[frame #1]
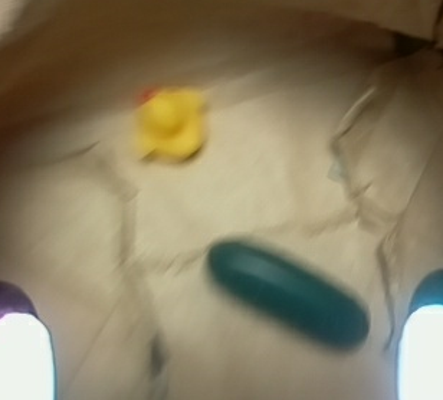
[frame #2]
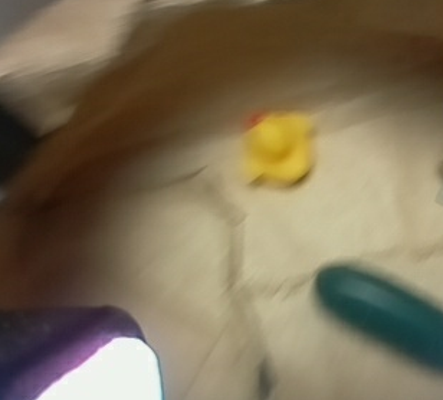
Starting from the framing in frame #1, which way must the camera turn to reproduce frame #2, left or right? Left.
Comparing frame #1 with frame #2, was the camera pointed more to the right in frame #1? Yes.
